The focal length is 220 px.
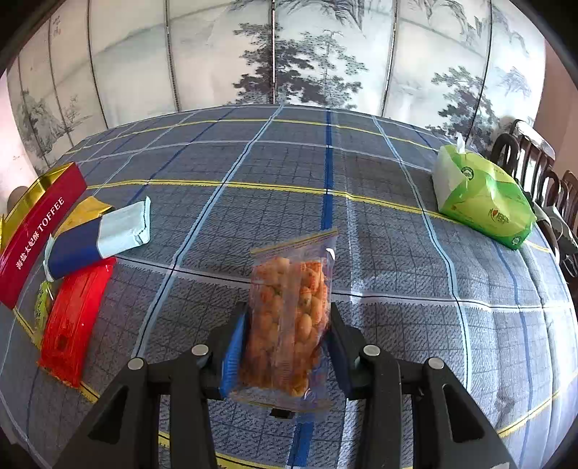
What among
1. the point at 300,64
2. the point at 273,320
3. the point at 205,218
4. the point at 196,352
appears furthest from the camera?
the point at 300,64

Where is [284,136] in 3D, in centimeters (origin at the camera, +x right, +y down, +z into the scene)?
(0.0, -16.7, 29.7)

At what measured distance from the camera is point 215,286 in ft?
0.45

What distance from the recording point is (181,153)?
270mm

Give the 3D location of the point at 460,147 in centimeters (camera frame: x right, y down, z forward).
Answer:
(19.0, -11.1, 16.5)

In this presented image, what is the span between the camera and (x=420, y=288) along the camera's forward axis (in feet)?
0.44

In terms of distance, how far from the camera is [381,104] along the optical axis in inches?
30.23

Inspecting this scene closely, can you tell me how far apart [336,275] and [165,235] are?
0.458 ft

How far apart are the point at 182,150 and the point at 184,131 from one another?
9.8 centimetres

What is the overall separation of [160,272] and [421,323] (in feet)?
0.60

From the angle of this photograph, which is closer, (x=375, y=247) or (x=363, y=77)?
(x=375, y=247)

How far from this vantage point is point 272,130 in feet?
1.04

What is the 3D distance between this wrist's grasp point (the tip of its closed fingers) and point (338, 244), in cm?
6.4

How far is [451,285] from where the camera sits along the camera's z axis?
0.441 ft

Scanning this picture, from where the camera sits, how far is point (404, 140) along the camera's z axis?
0.33 metres

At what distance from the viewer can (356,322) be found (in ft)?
0.40

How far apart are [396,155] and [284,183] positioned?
0.621 ft

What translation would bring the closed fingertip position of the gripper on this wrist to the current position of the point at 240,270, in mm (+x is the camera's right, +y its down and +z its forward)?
(-31, -22, 17)

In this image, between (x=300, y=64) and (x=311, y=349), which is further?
(x=300, y=64)

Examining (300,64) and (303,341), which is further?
(300,64)

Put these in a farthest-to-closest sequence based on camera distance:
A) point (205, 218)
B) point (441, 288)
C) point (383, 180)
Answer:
1. point (383, 180)
2. point (205, 218)
3. point (441, 288)

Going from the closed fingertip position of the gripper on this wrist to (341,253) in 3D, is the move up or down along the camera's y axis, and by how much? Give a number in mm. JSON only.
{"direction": "up", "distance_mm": 34}

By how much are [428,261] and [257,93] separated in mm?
941

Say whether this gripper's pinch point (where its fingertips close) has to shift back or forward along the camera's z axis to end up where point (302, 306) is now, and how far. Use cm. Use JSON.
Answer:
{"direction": "back", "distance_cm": 2.8}

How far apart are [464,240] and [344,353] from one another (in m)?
0.19

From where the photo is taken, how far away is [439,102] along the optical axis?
661mm

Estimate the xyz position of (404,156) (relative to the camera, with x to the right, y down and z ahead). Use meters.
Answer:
(0.179, -0.140, 0.277)
